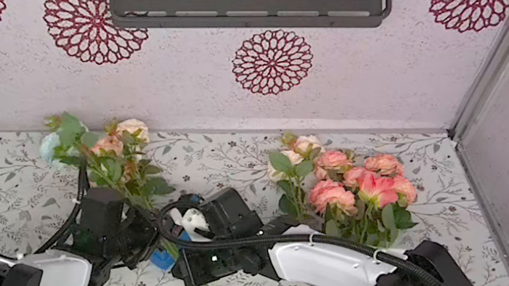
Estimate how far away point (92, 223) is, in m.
0.775
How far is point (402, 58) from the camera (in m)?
1.143
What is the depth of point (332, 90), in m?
1.206
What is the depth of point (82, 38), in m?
1.094
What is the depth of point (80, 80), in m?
1.174
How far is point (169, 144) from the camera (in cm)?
122.6
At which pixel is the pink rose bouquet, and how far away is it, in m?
(334, 187), 1.062 m
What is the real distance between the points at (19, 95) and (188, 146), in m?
0.390
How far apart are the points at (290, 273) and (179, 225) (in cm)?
25.4
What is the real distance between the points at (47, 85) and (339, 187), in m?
0.652
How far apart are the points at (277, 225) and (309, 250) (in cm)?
9.0
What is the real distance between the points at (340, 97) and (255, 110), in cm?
19.2
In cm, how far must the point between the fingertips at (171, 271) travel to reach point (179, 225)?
10.2
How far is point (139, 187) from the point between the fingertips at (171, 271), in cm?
19.0
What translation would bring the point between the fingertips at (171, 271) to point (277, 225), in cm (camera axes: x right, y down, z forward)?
14.8, -9.7, -21.0
